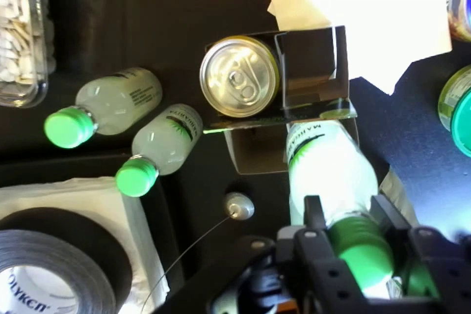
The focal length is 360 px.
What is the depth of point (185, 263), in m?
0.476
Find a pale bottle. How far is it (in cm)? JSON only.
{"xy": [330, 167], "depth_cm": 19.4}
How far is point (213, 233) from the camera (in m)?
0.488
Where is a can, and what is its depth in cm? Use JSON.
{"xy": [239, 75], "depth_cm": 26.1}
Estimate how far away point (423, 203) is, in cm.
47.7
